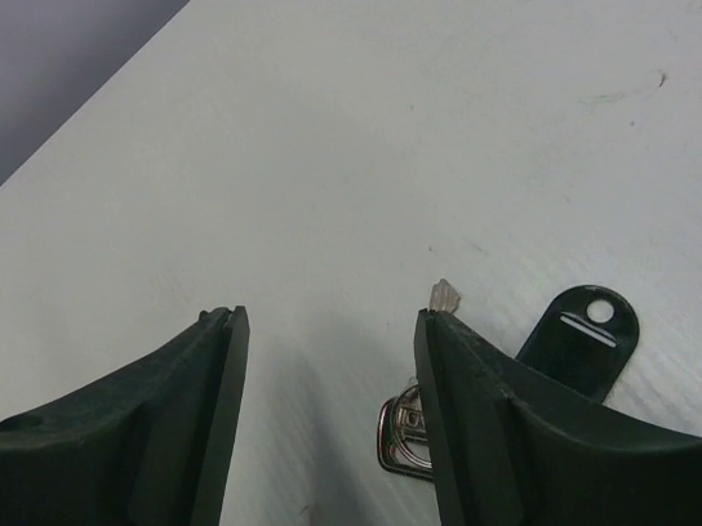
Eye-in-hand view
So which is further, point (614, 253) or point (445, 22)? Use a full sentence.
Looking at point (614, 253) and point (445, 22), the one further back is point (445, 22).
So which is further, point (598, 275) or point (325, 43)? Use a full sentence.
Looking at point (598, 275) and point (325, 43), the one further back is point (325, 43).
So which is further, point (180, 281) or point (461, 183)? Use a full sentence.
Looking at point (180, 281) and point (461, 183), the one further back is point (180, 281).
